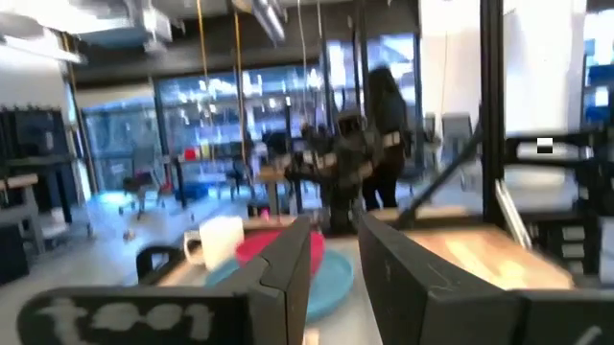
Query: Is the gap between the fingertips and the round blue plate @ x=333, y=282 smaller than 0.8 metres? Reply YES or NO.
Result: YES
